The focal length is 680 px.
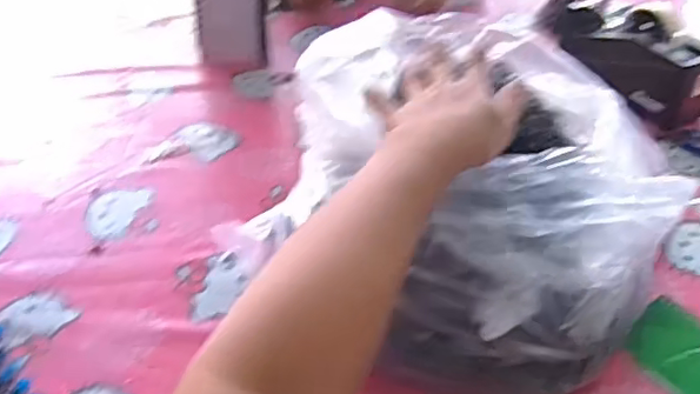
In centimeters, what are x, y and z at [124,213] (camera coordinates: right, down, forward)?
(-23.5, 1.7, 69.9)

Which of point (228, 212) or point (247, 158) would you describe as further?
point (247, 158)

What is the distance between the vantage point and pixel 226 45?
0.923 metres

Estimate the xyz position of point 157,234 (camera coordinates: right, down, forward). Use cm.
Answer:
(-19.3, 3.7, 67.3)

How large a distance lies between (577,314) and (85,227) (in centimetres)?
47.9

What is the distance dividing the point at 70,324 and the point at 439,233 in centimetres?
34.8

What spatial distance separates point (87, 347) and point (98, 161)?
27.4cm

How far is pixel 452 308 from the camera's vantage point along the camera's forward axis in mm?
456

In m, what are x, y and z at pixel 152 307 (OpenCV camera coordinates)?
(-0.177, 0.098, 0.603)

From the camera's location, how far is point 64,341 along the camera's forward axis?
1.879 feet

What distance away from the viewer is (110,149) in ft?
2.621

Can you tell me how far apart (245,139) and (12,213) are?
265 millimetres

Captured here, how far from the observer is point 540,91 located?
0.641 meters

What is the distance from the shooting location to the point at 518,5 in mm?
1110

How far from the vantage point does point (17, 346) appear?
0.560 metres

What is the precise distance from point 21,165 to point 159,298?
0.280m

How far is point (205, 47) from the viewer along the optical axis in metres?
0.931

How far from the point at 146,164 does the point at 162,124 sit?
0.286 feet

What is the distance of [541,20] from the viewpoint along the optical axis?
1.062 m
